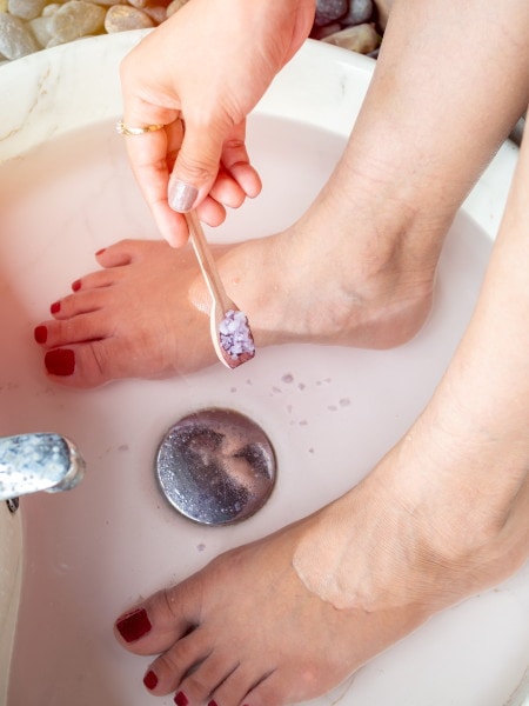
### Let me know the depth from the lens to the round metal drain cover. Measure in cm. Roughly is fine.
approximately 65 centimetres

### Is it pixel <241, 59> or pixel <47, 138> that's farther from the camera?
pixel <47, 138>

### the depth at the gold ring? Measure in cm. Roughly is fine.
approximately 55 centimetres

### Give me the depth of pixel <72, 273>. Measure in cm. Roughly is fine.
approximately 70 centimetres

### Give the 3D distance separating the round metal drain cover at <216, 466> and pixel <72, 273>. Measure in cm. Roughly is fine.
approximately 14 centimetres

